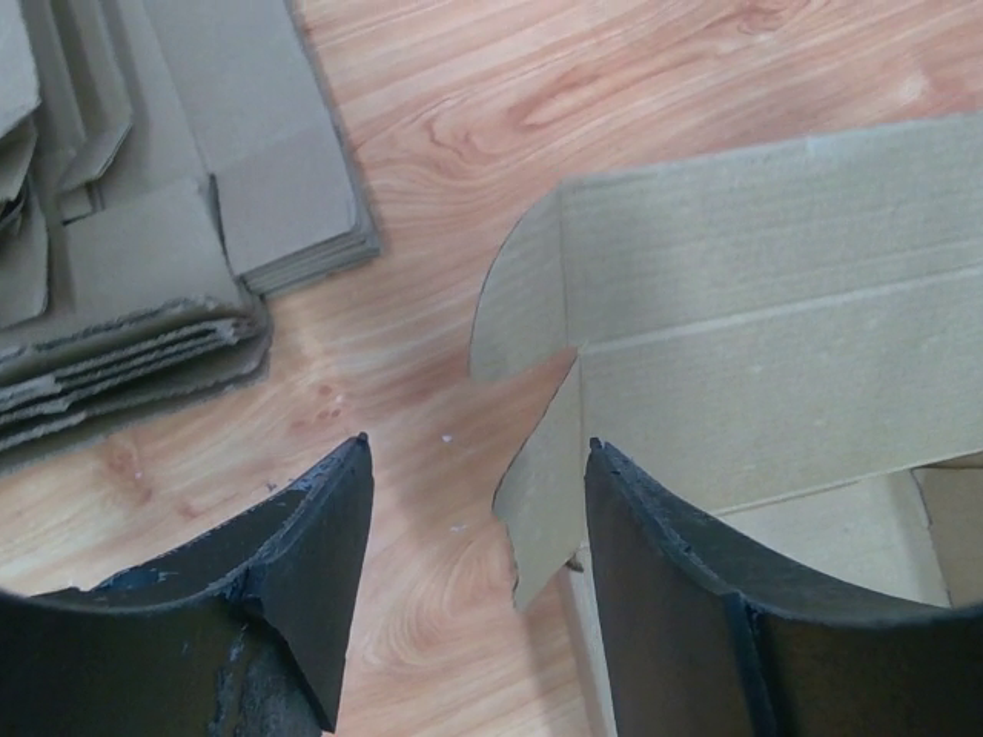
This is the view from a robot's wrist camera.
[INFO] tool tip to the cardboard seen at column 828, row 298: 12.2 cm
